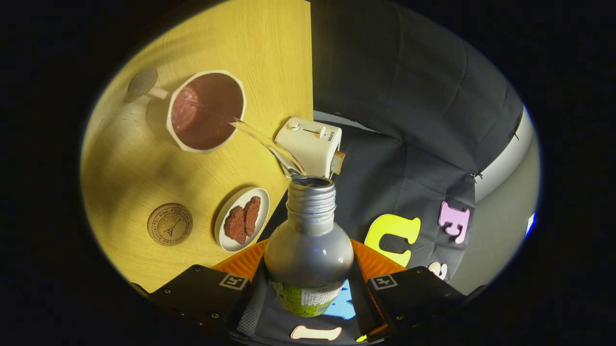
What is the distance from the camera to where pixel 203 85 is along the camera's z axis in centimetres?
10.7

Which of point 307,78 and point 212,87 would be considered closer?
point 212,87

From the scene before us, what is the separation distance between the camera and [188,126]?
0.479 feet

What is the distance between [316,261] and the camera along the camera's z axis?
84mm

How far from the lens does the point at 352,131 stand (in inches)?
35.61

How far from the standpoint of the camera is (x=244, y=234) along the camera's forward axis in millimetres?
367

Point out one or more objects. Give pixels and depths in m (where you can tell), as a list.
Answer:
- toaster (309, 144): 0.378 m
- desk (130, 163)
- small plate (226, 240): 0.305 m

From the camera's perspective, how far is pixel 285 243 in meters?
0.09

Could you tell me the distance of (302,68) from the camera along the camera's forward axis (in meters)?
0.39

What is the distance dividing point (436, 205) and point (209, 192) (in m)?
1.03

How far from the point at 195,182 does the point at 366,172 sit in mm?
739

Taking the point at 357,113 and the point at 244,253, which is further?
the point at 357,113

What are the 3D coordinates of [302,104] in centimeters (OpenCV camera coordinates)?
(-3.1, -31.3, 51.3)

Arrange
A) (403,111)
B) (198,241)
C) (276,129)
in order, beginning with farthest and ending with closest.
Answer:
(403,111), (276,129), (198,241)

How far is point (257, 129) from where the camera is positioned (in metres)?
0.34

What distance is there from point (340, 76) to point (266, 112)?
587 millimetres

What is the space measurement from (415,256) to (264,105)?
37.00 inches

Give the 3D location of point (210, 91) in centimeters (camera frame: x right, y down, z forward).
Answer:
(-11.3, -11.3, 12.2)
